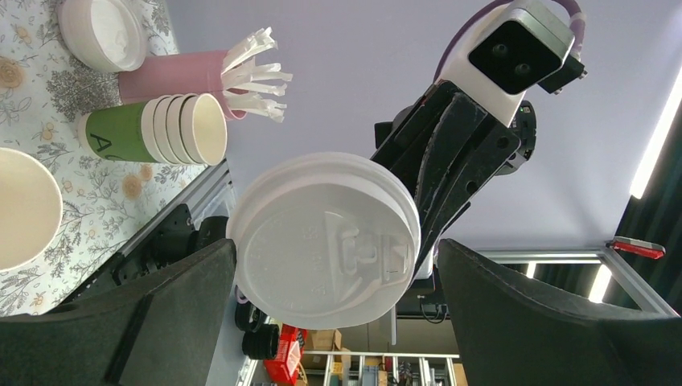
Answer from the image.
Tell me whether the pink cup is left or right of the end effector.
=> left
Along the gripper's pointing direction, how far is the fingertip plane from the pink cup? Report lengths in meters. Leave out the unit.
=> 0.365
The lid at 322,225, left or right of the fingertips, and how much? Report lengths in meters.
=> left: 0.006
